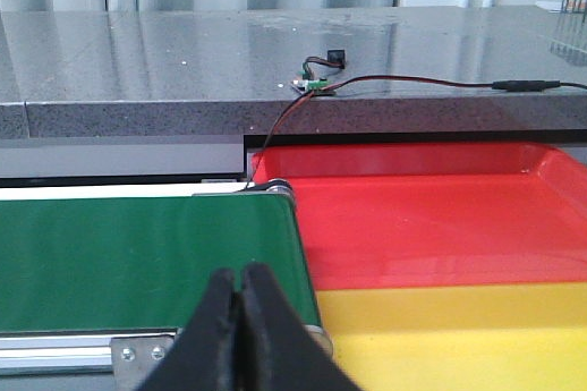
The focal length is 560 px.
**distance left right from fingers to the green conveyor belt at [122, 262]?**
7.4 centimetres to the left to line up with the green conveyor belt at [122, 262].

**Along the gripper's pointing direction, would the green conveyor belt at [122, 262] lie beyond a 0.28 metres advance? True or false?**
false

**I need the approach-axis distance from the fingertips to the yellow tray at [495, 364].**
19.3 centimetres ahead.

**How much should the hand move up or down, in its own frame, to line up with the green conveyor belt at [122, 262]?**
In the gripper's frame, the vertical correction needed to align with the green conveyor belt at [122, 262] is 11.3 centimetres down.

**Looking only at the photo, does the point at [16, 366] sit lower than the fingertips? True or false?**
True.

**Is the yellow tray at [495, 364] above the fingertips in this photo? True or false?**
False.

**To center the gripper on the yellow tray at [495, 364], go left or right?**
Going by the photo, right.

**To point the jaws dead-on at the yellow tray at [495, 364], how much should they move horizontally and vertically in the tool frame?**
Aligning the claw with the yellow tray at [495, 364] in the gripper's own frame takes 16.2 centimetres to the right and 17.8 centimetres down.

